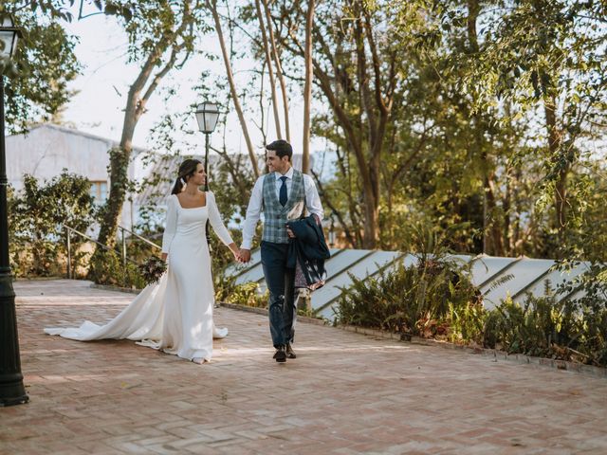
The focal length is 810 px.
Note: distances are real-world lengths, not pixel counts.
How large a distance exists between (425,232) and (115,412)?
558cm

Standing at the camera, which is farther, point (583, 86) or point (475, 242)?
point (475, 242)

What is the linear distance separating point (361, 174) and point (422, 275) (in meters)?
12.0

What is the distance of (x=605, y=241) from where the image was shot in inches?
310

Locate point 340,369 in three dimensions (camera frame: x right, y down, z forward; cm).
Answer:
(34, 132, 752)

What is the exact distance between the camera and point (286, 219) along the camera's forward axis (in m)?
7.72

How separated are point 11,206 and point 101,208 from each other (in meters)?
2.30

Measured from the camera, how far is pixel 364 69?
21.7 m

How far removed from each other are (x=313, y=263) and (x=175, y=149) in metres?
16.9

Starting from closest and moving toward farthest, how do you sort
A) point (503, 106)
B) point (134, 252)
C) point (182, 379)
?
point (182, 379) < point (134, 252) < point (503, 106)

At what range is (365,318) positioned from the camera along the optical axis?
403 inches

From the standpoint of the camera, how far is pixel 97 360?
7906 mm

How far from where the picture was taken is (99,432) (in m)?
5.17

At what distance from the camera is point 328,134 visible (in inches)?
1065

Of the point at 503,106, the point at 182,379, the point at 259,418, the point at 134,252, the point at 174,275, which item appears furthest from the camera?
the point at 503,106

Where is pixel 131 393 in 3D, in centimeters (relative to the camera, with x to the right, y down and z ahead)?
(-136, 131, 636)

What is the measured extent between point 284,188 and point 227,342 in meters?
2.31

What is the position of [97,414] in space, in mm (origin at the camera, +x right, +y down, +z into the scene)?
(-1447, 1314, 5656)

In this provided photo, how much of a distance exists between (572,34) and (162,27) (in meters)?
11.1

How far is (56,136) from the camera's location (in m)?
39.3

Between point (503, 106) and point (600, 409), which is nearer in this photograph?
point (600, 409)

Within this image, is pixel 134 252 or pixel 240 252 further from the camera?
pixel 134 252

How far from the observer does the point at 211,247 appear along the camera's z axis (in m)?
15.1
